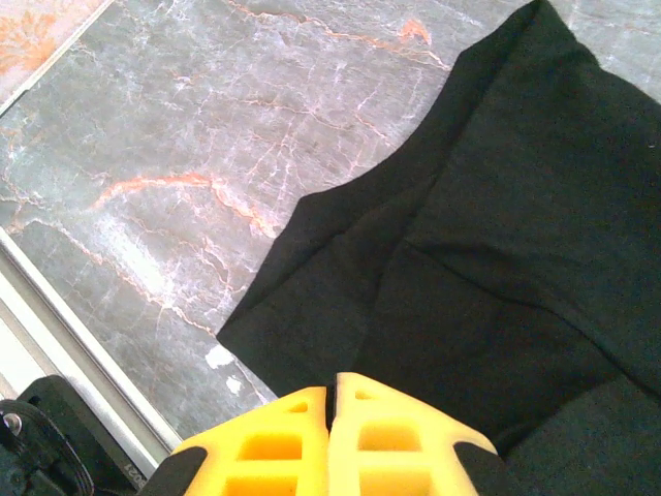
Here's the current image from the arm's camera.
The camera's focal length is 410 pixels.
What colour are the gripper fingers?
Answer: Yellow
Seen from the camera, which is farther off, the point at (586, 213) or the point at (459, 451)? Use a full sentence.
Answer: Of the point at (586, 213) and the point at (459, 451), the camera is farther from the point at (586, 213).
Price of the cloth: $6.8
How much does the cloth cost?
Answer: $6.8
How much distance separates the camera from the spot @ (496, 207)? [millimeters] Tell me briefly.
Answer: The depth of the spot @ (496, 207) is 226 millimeters.
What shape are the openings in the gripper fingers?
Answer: They are roughly four-sided with rounded corners.
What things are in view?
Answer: A dark piece of fabric, a marbled surface, a two-fingered gripper, a metal strip and a black device with a cable are in view.
